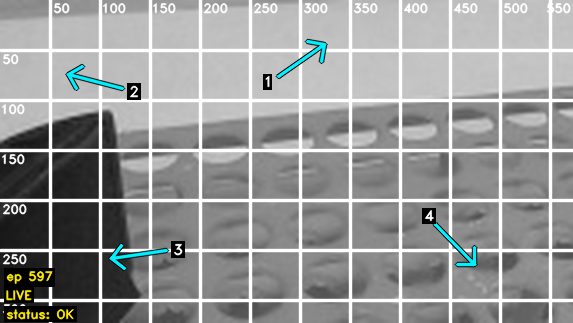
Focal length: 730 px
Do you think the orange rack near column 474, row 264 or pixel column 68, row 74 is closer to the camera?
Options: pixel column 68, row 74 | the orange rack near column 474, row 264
the orange rack near column 474, row 264
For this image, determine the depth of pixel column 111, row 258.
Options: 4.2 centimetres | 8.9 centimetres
8.9 centimetres
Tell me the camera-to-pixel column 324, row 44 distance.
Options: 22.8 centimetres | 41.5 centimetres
41.5 centimetres
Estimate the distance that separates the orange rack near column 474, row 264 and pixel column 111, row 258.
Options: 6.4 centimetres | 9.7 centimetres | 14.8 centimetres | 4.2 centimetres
14.8 centimetres
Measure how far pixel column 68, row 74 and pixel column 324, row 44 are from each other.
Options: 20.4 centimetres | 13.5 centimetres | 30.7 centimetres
13.5 centimetres
